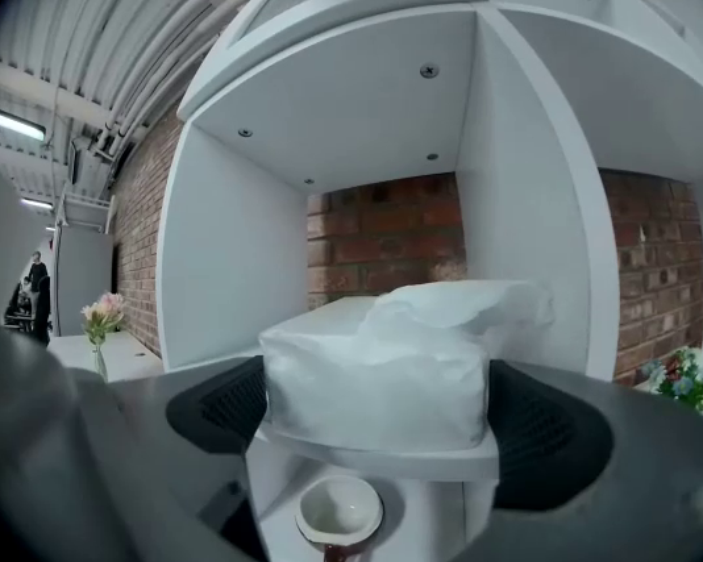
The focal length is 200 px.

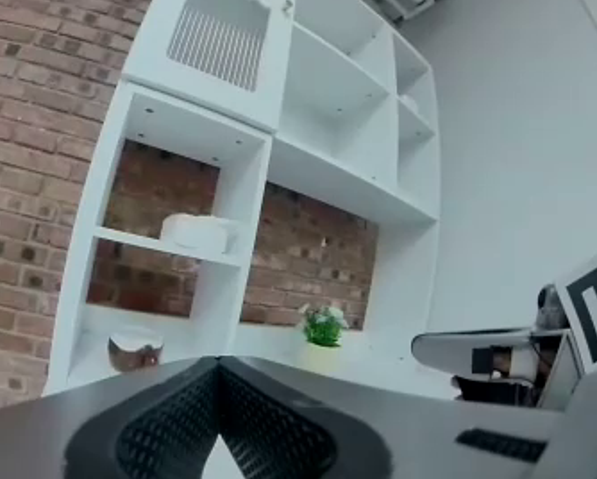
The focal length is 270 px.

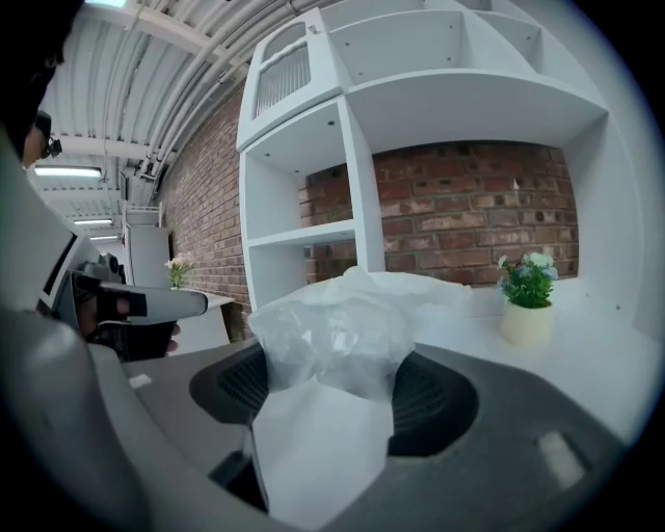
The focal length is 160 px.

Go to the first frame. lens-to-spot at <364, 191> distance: 390 mm.
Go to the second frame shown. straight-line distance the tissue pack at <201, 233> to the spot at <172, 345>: 325 mm.
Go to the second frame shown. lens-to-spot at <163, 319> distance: 578 mm.
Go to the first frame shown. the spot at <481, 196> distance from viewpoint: 147 mm.
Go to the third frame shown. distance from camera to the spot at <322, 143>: 335 mm.
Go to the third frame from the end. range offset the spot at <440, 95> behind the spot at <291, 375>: 44 mm.
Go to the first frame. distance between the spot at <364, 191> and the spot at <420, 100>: 266 mm.
